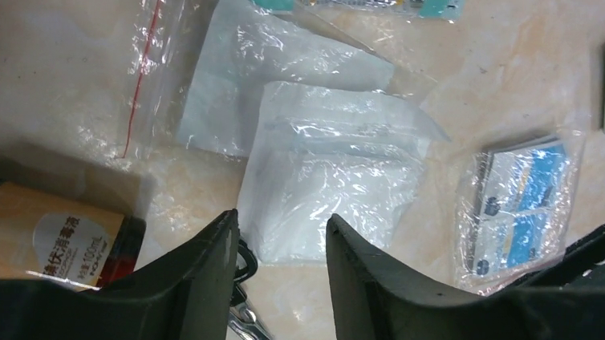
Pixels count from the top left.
Operator: How far must the fingertips go to be at the brown bottle near (14, 232)? Reply in plain English.
Robot: The Euclidean distance from the gripper fingertips to the brown bottle near (14, 232) is 4.0 inches.
